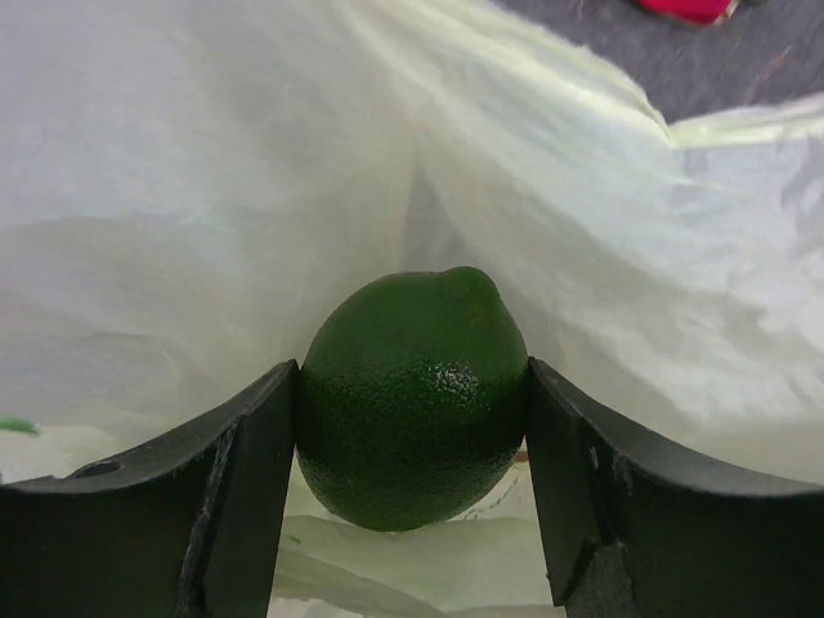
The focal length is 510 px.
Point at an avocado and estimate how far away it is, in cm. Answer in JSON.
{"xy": [410, 421], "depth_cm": 12.0}
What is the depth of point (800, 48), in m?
0.44
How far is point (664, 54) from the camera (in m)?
0.41
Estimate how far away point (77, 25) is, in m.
0.31
